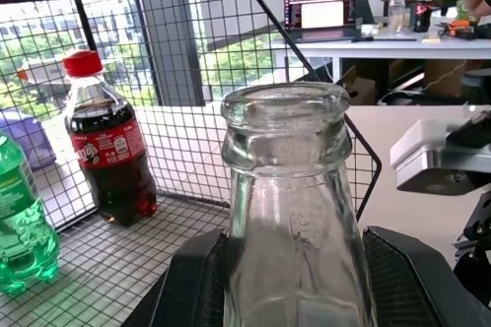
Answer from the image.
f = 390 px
From where the picture was taken, the red cap seen at (82, 63) is about 31.8 cm away.
The red cap seen at (82, 63) measures 2.8 cm across.
